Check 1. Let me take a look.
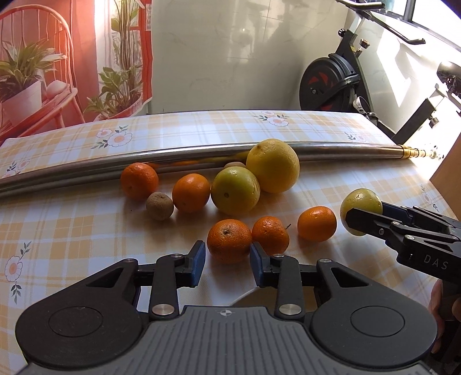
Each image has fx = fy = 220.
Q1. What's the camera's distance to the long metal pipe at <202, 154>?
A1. approximately 23.3 cm

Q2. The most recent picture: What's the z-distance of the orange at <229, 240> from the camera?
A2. approximately 16.2 cm

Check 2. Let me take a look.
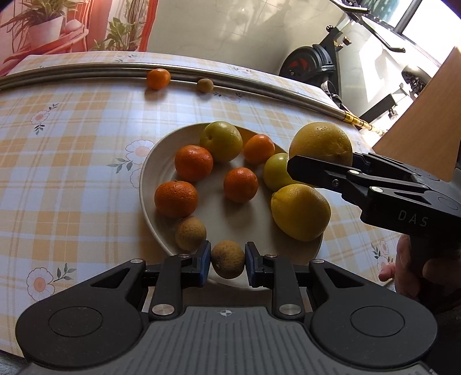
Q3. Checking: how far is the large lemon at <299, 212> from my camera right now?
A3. approximately 18.9 cm

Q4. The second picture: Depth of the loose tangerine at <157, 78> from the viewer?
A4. approximately 28.3 cm

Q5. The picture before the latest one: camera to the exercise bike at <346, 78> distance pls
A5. approximately 83.7 cm

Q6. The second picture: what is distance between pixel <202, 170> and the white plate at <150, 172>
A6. approximately 5.0 cm

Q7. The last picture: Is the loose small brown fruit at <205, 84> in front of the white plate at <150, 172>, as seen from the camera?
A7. nope

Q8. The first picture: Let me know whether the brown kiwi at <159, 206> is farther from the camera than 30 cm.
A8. nope

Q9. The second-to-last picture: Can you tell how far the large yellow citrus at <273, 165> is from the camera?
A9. approximately 20.2 cm

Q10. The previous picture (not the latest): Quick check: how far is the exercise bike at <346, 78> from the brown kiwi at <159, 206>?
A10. approximately 109.7 cm

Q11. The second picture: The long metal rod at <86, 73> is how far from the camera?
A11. approximately 25.8 cm

